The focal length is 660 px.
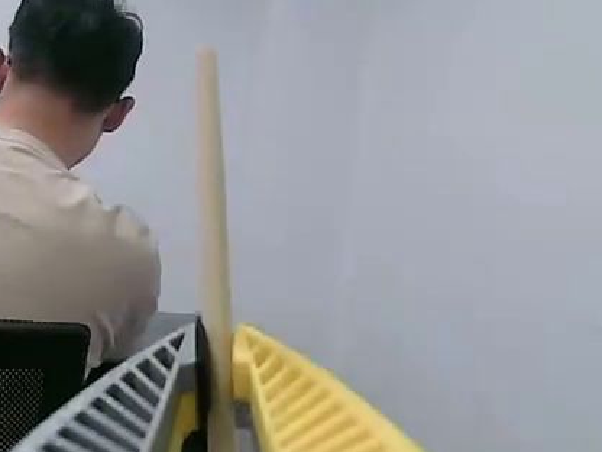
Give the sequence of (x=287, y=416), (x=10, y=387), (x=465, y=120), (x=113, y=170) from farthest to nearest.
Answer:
(x=113, y=170)
(x=465, y=120)
(x=10, y=387)
(x=287, y=416)

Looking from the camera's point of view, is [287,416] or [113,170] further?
[113,170]

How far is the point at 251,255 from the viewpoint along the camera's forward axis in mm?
1691

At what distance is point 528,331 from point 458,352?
0.18 m

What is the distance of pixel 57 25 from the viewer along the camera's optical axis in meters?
0.85

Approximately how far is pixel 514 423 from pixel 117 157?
51.26 inches

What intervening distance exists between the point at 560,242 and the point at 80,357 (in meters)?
0.71

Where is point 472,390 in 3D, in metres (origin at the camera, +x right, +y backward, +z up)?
(0.286, -1.137, -0.276)

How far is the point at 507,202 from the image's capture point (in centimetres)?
107.9

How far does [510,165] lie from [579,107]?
0.491ft

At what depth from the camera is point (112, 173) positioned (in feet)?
6.17

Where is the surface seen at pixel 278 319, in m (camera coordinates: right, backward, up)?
(-0.057, -1.656, -0.235)

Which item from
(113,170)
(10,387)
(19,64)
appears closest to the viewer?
(10,387)

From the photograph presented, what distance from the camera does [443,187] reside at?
48.49 inches

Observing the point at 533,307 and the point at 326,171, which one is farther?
the point at 326,171

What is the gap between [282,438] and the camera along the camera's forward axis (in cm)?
10.2

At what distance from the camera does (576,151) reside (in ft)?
3.15

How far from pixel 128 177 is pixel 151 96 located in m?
0.25

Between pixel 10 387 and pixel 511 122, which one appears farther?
pixel 511 122

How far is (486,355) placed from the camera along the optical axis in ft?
3.62

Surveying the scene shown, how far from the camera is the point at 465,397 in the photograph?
1152 millimetres

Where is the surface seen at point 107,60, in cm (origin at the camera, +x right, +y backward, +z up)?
(-26.6, -88.8, 22.8)

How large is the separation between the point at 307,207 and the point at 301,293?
0.21 metres
